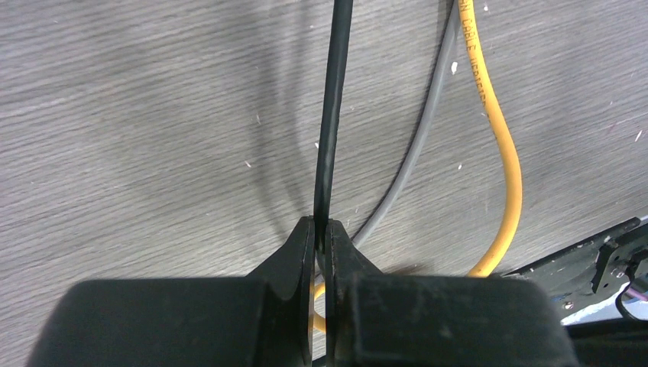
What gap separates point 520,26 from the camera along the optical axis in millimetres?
168

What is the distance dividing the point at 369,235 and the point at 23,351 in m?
0.20

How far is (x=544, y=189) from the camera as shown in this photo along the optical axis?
241 mm

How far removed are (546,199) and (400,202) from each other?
5.13 inches

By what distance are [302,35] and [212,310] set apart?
0.426 feet

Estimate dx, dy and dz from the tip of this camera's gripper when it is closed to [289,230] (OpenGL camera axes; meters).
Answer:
(-0.016, -0.008, -0.036)

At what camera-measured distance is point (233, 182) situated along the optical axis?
0.525 feet

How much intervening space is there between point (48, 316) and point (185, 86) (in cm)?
13.7

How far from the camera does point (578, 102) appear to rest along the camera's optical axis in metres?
0.21

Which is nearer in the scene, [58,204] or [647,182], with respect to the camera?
[58,204]

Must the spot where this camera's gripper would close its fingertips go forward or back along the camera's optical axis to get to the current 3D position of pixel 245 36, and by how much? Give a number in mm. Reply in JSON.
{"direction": "back", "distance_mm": 18}

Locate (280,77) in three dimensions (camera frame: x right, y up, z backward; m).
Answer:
(-0.019, 0.046, -0.143)

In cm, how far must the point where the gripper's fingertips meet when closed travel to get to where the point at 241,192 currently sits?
4.3

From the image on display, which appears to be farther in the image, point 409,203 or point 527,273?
point 527,273

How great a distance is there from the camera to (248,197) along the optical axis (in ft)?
0.55

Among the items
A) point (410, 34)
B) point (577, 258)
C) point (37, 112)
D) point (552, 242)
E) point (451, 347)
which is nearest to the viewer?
point (451, 347)

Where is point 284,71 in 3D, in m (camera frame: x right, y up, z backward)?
(-0.017, 0.049, -0.143)

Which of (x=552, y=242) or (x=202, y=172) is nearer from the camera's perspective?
(x=202, y=172)

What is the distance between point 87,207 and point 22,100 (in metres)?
0.05

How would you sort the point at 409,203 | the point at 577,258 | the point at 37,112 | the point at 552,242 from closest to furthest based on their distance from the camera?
1. the point at 37,112
2. the point at 409,203
3. the point at 552,242
4. the point at 577,258

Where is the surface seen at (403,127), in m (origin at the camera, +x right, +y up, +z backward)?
(0.043, 0.030, -0.176)

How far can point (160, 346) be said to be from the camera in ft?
0.10

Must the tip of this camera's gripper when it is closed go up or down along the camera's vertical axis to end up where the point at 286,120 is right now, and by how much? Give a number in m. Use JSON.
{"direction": "up", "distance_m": 0.048}

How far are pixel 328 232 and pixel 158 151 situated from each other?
0.270 feet

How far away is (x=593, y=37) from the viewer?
18.6 cm

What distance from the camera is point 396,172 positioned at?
0.19 meters

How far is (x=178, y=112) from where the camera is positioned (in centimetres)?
13.7
